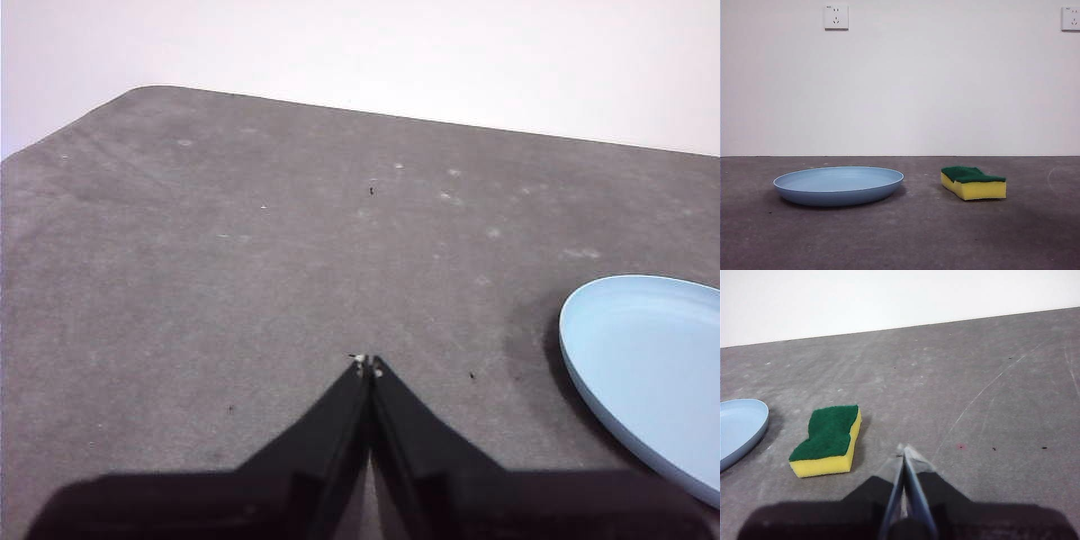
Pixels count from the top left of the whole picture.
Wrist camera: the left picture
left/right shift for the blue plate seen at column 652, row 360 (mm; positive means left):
-186
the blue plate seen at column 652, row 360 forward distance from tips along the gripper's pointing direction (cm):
17.9
